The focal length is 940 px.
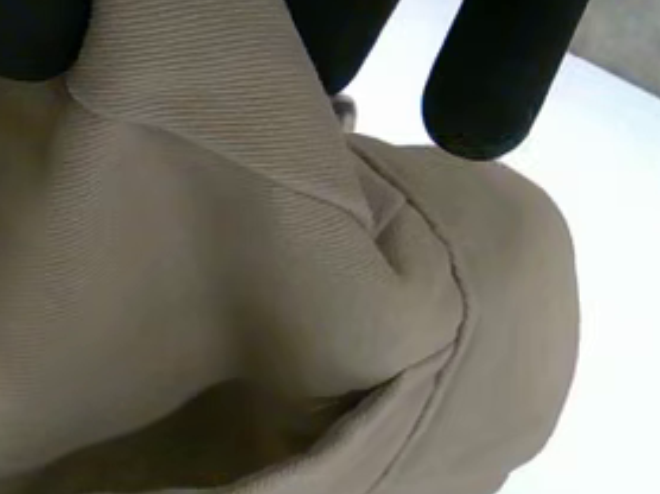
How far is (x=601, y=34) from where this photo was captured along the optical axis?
0.659m

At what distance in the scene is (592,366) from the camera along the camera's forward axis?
0.449 meters

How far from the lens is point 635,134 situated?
0.599 m

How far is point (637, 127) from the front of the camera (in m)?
0.607

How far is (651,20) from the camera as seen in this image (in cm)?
64.0

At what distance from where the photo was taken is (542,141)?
0.567m
